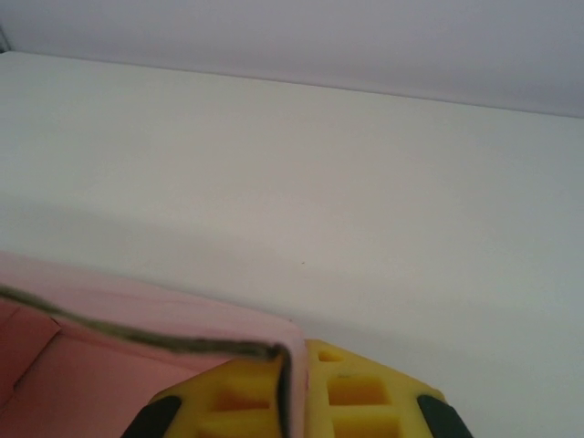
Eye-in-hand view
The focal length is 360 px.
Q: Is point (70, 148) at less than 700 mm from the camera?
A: yes
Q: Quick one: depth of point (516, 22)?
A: 445 mm
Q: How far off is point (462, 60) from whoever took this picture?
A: 486 mm
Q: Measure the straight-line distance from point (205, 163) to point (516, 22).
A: 428 mm
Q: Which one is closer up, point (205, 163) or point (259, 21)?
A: point (205, 163)
